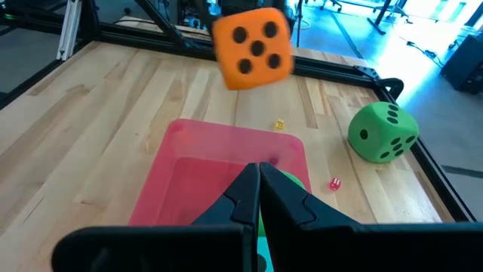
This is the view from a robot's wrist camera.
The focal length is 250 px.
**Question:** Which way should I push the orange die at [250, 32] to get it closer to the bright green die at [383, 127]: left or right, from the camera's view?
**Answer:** right

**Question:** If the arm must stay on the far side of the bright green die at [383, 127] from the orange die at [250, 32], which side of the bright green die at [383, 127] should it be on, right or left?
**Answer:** right

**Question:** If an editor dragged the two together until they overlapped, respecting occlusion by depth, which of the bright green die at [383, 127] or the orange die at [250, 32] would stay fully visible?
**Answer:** the orange die

